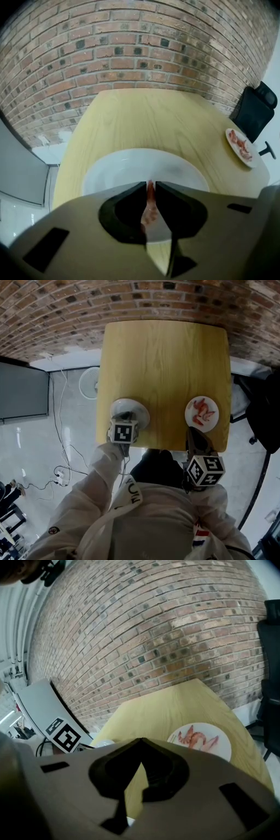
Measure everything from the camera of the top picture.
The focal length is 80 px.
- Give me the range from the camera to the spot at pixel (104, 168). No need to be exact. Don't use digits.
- five inches
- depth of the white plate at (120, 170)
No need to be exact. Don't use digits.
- five inches
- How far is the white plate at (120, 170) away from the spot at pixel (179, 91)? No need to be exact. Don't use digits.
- twenty-one inches
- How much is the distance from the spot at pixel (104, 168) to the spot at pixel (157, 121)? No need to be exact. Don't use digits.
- six inches
